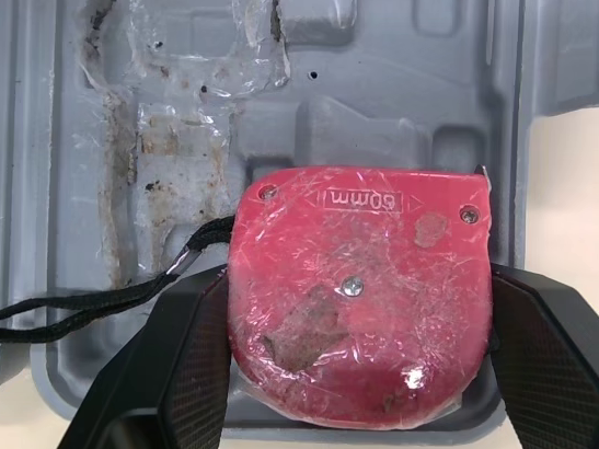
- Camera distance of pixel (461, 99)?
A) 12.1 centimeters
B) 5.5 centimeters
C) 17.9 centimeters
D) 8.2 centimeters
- A
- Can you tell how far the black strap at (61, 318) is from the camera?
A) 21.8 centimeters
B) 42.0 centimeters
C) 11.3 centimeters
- C
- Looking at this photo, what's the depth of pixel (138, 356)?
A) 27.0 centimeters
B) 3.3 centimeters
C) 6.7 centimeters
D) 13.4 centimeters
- C
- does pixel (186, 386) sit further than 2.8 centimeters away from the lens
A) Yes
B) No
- A
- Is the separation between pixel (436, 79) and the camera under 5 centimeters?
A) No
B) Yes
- A
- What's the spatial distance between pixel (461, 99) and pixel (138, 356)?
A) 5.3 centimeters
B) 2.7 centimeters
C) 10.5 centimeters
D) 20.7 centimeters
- C
